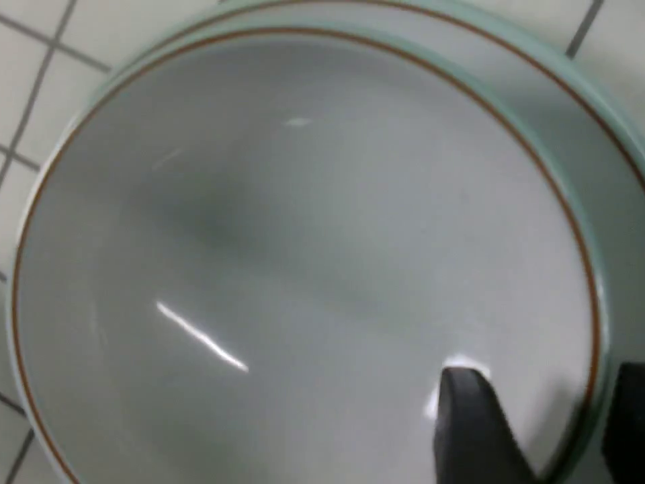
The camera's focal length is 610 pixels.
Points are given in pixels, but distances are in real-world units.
How far is it from point <326, 383> over to point <289, 460>? -> The direct distance between point <326, 383> and point <289, 460> works out to 1.0 in.
Tell me how far into the scene point <93, 42> sits, measured from the camera. -> From the lens, point <93, 42> is about 7.3 in away.
What depth does the camera see point <19, 450> at? -> Measured from the camera, point <19, 450> is 8.2 in away.
Point <139, 320> or point <566, 140>: which one is farther away from the camera? -> For point <139, 320> versus point <566, 140>, the deeper object is point <139, 320>.
Has point <326, 383> got more than 10 in of space between it and the camera? Return a boolean. -> false
What distance separates point <289, 460> from the camera? -> From the viewpoint of this photo, point <289, 460> is 6.8 in away.
Point <261, 295> is how far from the camera? -> Point <261, 295> lies at roughly 6.9 in from the camera.
